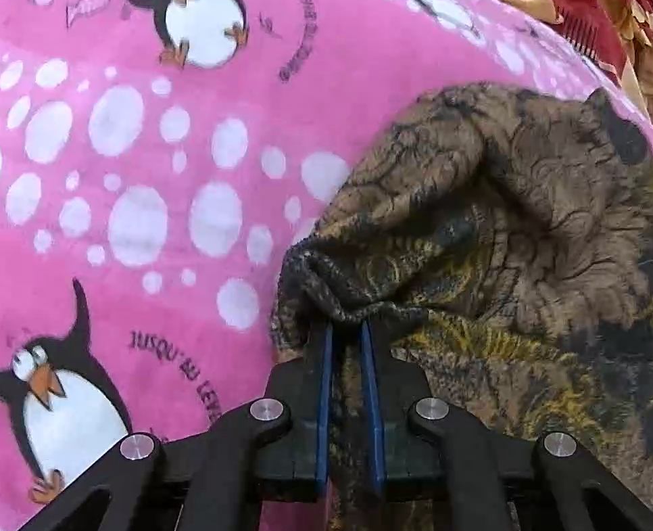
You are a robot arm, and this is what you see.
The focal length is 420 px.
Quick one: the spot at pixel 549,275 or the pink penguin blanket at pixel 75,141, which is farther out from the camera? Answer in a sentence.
Out of the pink penguin blanket at pixel 75,141 and the spot at pixel 549,275, the one further from the camera is the spot at pixel 549,275.

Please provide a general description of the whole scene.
A black two-jaw gripper with blue inner edges is positioned at a bunched, dark brown, black and yellow patterned fabric. The fabric lies on a pink cloth printed with white spots, cartoon penguins and some lettering. Part of a red and gold material is visible in the upper right corner.

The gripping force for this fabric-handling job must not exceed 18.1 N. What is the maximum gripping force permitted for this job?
18.1 N

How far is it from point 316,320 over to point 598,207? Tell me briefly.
The straight-line distance between point 316,320 and point 598,207 is 5.4 inches.

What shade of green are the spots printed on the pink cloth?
The spots on the pink cloth are white, not green.

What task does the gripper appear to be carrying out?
Handling or gripping a piece of fabric

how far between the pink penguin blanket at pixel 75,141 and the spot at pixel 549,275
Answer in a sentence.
The estimated distance from the spot at pixel 549,275 to the pink penguin blanket at pixel 75,141 is 6.9 inches.

